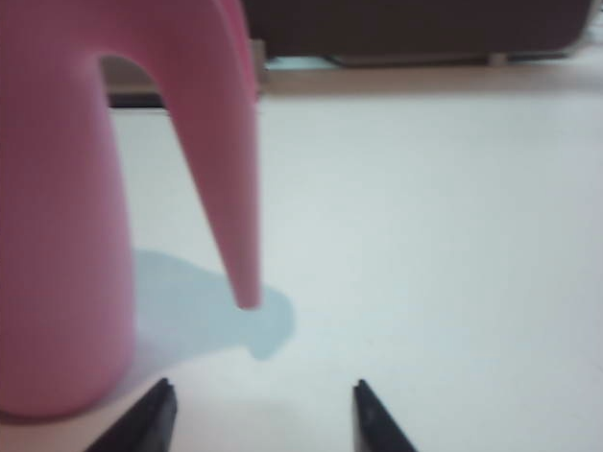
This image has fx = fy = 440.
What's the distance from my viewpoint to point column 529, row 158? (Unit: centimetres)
Depth: 42.2 centimetres.
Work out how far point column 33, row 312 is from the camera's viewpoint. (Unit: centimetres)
Looks like 17.8 centimetres.
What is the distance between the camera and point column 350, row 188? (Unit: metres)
It's 0.396 metres away.
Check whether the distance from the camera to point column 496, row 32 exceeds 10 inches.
Yep
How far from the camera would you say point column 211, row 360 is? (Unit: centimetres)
It's about 25.5 centimetres away.
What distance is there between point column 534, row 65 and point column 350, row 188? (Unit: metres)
The distance is about 0.428 metres.
